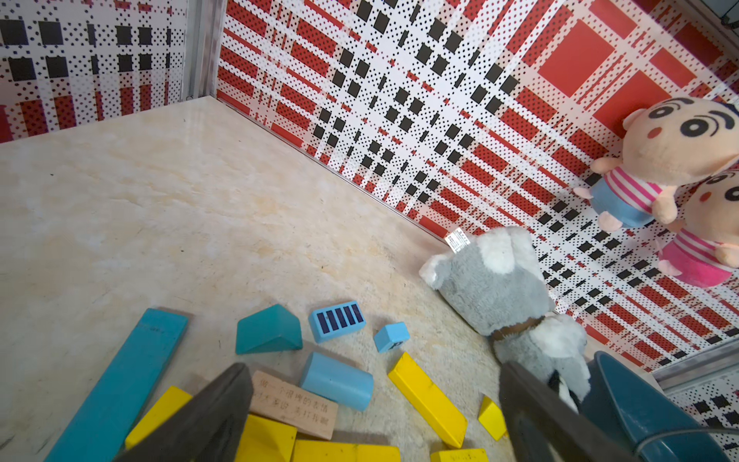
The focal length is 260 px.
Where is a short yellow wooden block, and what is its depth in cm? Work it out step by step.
Position in the image: (409, 377)
Edge pixels: (418, 412), (442, 392)
Apparent span = √((442 − 418)² + (412 − 392)²) = 31 px
Physical span ≈ 3.2 cm
Distance = focal length × physical span ÷ apparent span = 260 × 3.2 ÷ 31 = 26.8 cm
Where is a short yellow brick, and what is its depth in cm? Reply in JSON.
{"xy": [175, 398], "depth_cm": 16.3}
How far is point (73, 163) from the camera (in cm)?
26.3
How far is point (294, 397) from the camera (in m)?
0.209
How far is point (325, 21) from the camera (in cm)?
41.7
